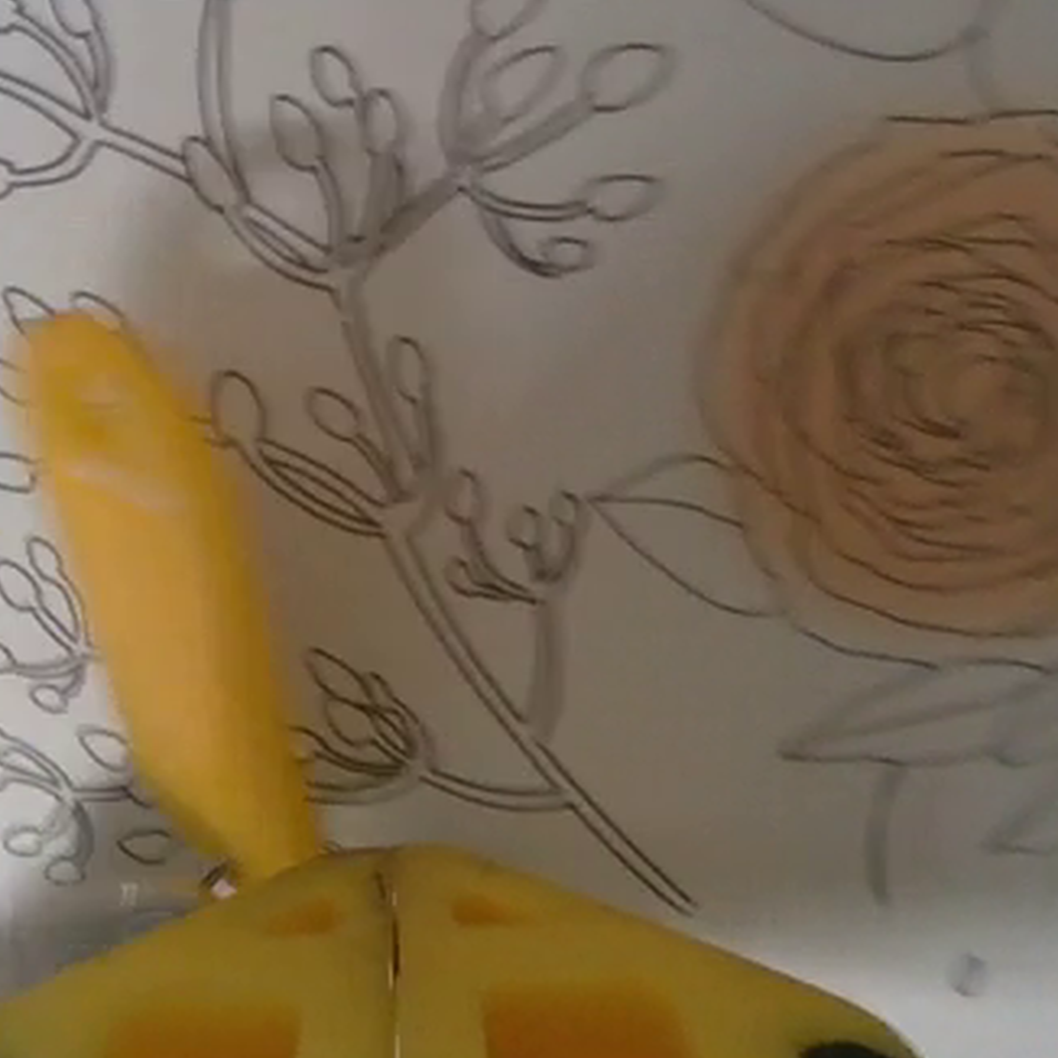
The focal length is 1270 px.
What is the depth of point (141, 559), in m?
0.098
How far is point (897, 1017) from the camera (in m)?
0.100
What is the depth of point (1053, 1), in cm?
8.5
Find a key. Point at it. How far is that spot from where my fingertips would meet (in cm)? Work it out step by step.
Where the fingertips would meet: pixel (392, 907), depth ≈ 9.3 cm
Key: pixel (163, 589), depth ≈ 9.8 cm
Ahead = object depth − fingertip depth = 9.8 − 9.3 = 0.5 cm
Right of the fingertips ≈ -1.8 cm
Down from the fingertips ≈ -2.3 cm
Straight-line distance = √(ahead² + right² + down²) = √(0.5² + (-1.8)² + (-2.3)²) = 3.0 cm
